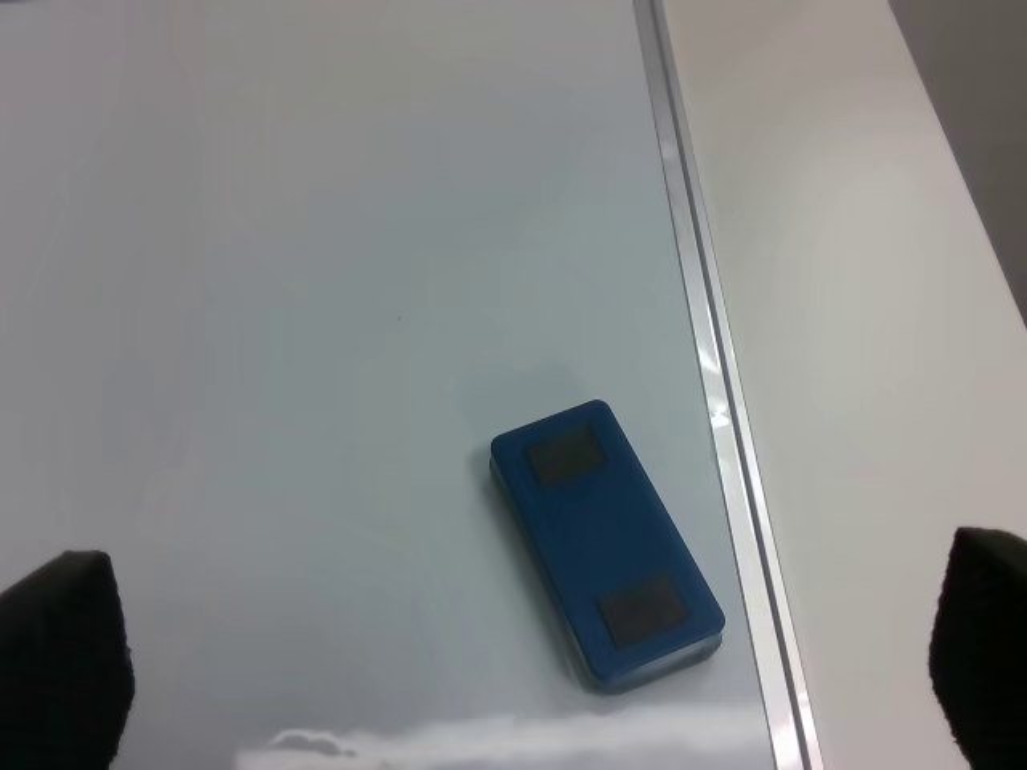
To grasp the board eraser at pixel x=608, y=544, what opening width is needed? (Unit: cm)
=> 5.6 cm
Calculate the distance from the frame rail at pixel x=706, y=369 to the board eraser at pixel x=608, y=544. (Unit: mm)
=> 123 mm
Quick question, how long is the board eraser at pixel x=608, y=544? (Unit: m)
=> 0.112 m
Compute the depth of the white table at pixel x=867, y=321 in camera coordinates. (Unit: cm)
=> 48.3 cm
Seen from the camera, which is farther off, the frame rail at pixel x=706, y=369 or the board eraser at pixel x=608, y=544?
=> the frame rail
